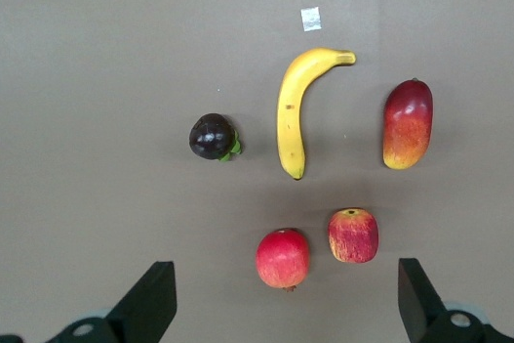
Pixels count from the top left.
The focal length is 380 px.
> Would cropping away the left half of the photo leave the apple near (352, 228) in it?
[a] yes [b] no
[a]
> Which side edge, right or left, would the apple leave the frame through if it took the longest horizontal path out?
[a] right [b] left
[b]
